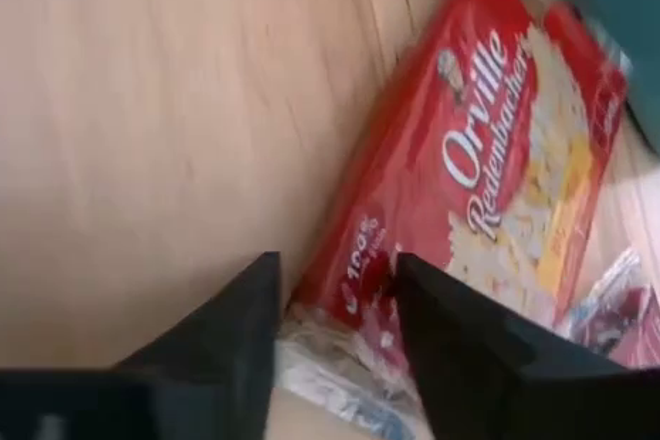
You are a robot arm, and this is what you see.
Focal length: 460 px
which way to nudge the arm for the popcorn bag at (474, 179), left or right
right

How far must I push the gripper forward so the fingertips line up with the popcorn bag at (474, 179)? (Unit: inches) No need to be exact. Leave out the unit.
1

